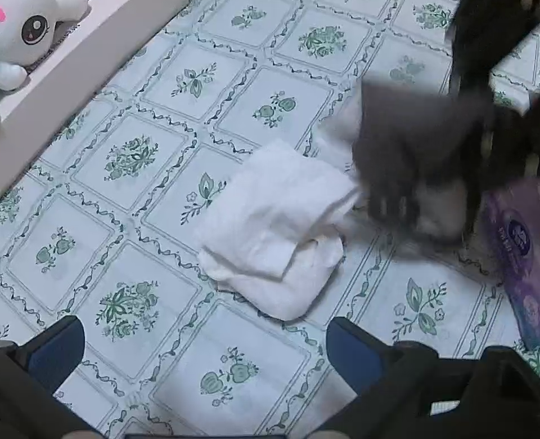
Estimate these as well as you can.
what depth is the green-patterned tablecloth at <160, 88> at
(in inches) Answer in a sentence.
The camera is 14.8 inches from the green-patterned tablecloth at <160, 88>.
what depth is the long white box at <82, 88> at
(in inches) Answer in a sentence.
The camera is 14.3 inches from the long white box at <82, 88>.
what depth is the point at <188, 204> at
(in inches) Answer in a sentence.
The camera is 12.4 inches from the point at <188, 204>.
